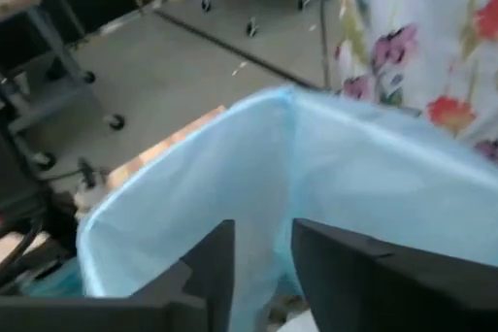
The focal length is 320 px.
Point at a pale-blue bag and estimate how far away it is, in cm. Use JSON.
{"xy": [378, 166], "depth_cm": 18.6}
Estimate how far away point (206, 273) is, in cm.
6.9
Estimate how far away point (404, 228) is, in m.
0.184
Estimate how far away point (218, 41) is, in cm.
304.1
